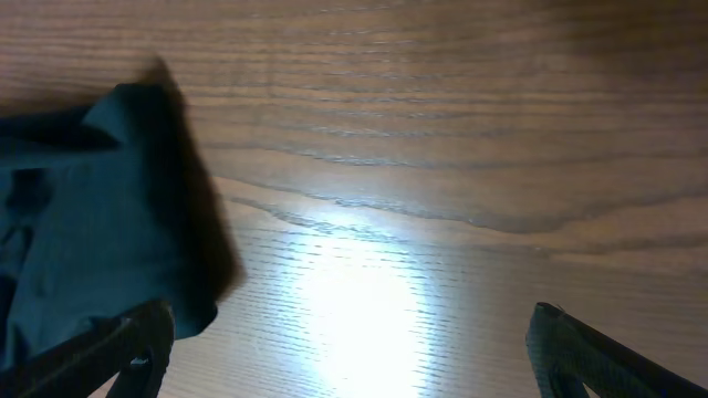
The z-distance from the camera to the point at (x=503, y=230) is 202 millimetres.
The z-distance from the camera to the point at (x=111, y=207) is 216 millimetres.
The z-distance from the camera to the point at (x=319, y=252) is 234 millimetres.
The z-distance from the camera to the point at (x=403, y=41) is 190 millimetres.
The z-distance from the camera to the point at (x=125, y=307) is 220 millimetres.
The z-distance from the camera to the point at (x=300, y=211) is 230 millimetres.
